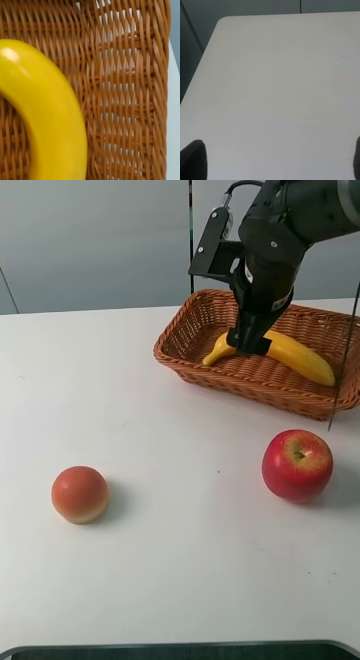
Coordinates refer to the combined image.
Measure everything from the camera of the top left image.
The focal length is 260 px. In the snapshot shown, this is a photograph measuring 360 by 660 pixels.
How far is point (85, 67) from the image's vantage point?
0.198m

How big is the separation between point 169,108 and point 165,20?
0.489ft

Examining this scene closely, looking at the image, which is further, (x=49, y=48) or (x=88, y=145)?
(x=88, y=145)

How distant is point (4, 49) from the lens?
0.442ft

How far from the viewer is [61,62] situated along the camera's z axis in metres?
0.185

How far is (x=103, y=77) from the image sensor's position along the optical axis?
195 millimetres

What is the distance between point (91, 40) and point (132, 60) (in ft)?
0.110

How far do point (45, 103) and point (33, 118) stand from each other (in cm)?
1.1

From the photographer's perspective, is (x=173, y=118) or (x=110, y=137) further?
(x=173, y=118)

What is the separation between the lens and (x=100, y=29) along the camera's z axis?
189mm

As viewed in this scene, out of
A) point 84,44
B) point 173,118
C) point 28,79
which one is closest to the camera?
point 28,79

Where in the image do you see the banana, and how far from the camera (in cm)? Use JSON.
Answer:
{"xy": [47, 115], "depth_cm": 14.5}

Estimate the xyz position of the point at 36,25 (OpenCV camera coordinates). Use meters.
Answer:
(-0.036, -0.043, 0.174)

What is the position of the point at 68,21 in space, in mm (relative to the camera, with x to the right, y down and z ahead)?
(-16, -50, 188)

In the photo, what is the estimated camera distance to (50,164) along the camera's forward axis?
0.152 meters

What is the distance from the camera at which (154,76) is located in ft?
0.571

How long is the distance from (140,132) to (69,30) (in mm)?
90

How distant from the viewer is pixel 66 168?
0.506 feet
